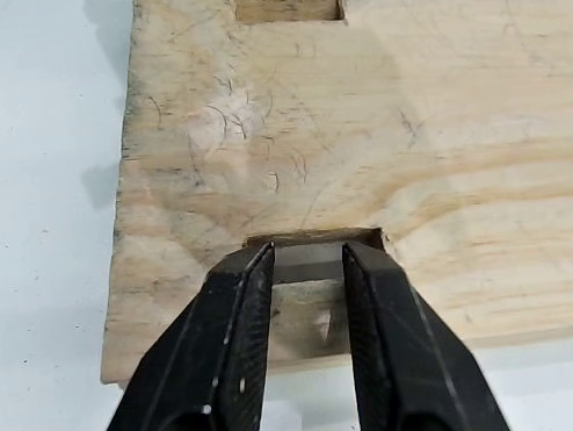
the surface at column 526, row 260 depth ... 10 centimetres.
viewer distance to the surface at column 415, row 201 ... 11 centimetres.
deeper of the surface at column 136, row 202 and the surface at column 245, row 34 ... The surface at column 245, row 34.
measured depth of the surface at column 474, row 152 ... 11 centimetres.
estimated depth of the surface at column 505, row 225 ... 10 centimetres.
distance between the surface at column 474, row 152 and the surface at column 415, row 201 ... 3 centimetres.
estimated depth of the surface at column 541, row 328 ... 9 centimetres.
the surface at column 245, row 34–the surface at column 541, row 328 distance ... 13 centimetres.
